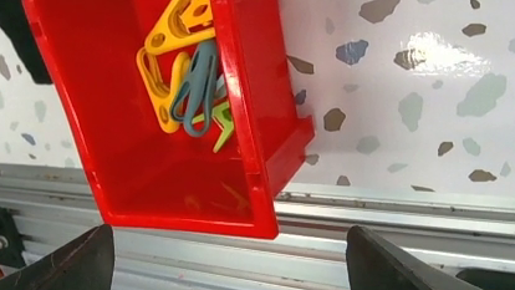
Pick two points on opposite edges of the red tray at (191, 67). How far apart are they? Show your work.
Physical size ≈ 12.8 cm
Endpoints: (67, 114), (282, 33)
Size in the image = √((282 - 67)² + (114 - 33)²) = 230 px
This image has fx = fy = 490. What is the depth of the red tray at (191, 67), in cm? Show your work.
Distance = focal length × physical size / size in the image = 490 × 12.8 / 230 = 27.3 cm
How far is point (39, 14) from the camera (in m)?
0.25
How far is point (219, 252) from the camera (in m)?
0.38
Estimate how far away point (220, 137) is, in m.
0.32
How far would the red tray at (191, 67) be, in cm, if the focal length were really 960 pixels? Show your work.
Distance = focal length × physical size / size in the image = 960 × 12.8 / 230 = 53.4 cm
